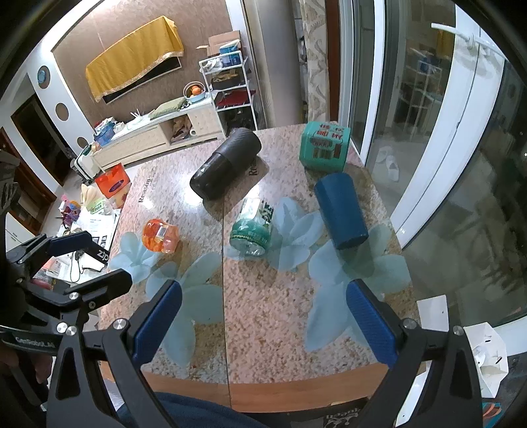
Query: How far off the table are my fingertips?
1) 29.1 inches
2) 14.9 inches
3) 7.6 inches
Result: 3) 7.6 inches
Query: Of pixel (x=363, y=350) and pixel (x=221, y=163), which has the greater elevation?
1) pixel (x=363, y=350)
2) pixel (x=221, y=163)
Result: 2) pixel (x=221, y=163)
